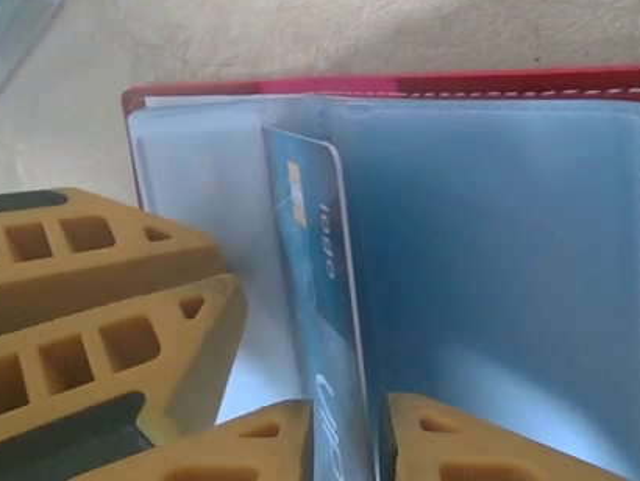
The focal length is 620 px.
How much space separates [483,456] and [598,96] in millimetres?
51

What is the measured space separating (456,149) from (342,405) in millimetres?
57

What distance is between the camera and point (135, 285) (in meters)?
0.140

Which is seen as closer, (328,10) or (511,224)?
(511,224)

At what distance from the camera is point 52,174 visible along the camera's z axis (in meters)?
0.245

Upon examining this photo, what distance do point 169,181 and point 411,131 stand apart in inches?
2.99

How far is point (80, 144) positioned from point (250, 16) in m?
0.109

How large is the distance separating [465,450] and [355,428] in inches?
1.88

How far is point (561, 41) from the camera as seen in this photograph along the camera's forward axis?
0.293ft

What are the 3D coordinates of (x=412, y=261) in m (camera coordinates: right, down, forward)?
(0.017, 0.004, 0.111)

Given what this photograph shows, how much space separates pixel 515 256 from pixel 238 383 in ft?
0.298

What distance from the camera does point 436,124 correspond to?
0.098m

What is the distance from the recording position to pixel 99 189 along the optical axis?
0.219 metres

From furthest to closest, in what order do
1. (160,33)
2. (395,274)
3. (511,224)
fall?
(160,33)
(395,274)
(511,224)

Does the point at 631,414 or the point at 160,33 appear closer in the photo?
the point at 631,414

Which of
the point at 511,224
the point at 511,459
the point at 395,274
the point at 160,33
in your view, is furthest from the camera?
the point at 160,33

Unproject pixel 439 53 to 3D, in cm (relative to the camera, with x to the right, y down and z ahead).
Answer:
(2.1, -3.3, 10.5)

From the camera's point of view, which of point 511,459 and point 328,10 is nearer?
point 511,459

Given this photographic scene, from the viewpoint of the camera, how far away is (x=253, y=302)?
14.7 cm

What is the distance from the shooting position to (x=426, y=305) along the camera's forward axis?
11.2 cm

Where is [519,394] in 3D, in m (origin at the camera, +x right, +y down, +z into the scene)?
(0.033, 0.025, 0.102)

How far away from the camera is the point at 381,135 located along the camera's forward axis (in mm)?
107

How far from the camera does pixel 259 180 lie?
0.136 metres
